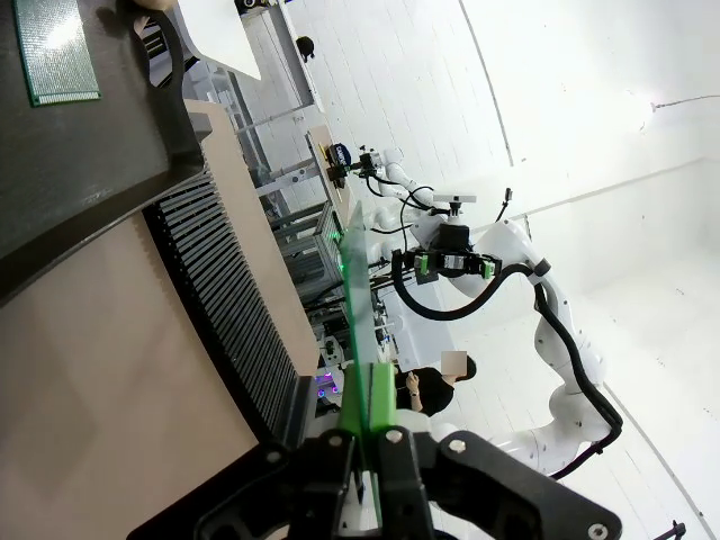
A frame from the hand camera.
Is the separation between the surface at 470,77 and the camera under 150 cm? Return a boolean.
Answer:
false
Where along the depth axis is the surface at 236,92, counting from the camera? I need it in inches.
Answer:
about 133.9 in
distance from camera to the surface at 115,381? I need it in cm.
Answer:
about 28.0 cm
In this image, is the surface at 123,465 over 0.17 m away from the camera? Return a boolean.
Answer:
true
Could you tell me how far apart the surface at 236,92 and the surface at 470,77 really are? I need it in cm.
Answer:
about 227.1 cm
